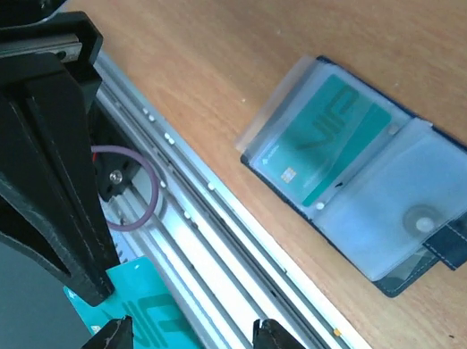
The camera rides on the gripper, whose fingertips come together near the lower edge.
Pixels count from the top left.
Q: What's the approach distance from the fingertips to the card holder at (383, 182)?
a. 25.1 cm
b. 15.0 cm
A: b
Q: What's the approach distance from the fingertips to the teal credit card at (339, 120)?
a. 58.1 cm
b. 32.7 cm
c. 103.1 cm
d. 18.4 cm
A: d
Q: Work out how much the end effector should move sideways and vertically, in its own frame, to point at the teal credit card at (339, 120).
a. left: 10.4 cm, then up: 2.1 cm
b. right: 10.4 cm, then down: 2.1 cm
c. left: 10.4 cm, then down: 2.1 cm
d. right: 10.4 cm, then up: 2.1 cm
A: d
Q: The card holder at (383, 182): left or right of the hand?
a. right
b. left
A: a
